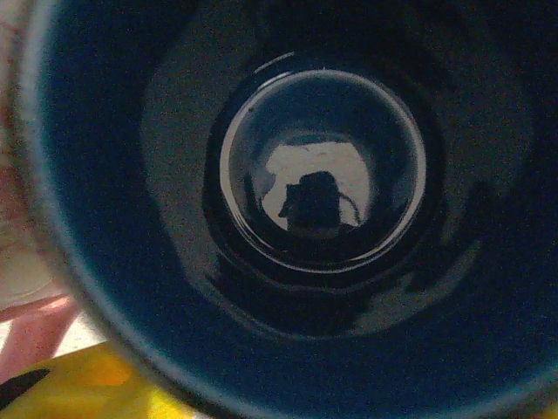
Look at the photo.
What lateral offset do the fingertips have to make up to be aligned with the dark blue mug? Use a full sentence.
To line the gripper up with the dark blue mug, it needs to move 0.3 centimetres to the right.
how much up/down does the arm need to go, in the tool frame, to face the dark blue mug straight on
Use a full sentence.
Aligning the fingers with the dark blue mug, as seen in the wrist camera, takes a vertical move of 1.8 centimetres up.
